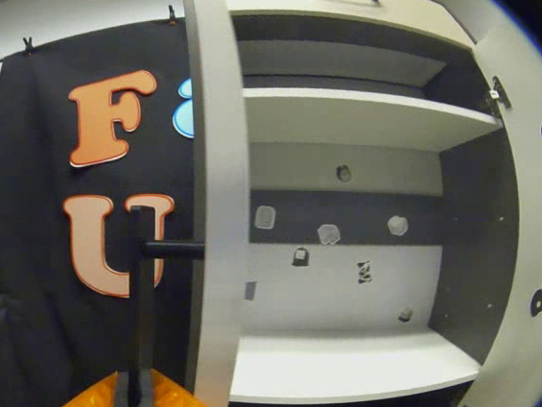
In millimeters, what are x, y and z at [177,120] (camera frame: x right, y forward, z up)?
(-232, 770, 255)

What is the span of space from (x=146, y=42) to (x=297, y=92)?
779mm

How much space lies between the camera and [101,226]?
70.1 cm

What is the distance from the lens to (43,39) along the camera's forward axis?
89.3 centimetres

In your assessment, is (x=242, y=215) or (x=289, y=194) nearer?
(x=242, y=215)

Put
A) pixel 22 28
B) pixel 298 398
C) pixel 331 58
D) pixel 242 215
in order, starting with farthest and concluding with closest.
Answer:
1. pixel 22 28
2. pixel 331 58
3. pixel 298 398
4. pixel 242 215

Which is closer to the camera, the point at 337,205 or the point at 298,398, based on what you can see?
the point at 298,398

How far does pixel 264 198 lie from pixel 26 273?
0.72m

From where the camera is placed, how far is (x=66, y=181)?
2.337 feet

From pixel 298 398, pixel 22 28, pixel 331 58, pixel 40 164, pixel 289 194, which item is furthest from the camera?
pixel 22 28

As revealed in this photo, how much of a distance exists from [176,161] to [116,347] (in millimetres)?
610

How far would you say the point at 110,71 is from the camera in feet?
2.57

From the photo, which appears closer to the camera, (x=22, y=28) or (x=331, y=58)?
(x=331, y=58)

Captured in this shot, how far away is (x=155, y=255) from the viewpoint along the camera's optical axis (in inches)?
3.96

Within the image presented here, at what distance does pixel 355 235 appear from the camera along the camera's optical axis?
0.62 metres

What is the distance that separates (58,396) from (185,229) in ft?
2.48

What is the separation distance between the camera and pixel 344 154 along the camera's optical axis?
0.61m

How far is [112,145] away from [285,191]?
490mm

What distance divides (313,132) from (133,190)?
0.49 metres

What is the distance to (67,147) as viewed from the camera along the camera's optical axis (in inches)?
28.50

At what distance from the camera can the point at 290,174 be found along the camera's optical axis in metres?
0.60

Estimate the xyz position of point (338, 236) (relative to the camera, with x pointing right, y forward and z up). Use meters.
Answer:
(0.140, 0.617, -0.070)

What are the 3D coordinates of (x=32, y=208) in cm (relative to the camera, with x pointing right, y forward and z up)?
(-67.4, 68.4, -0.4)
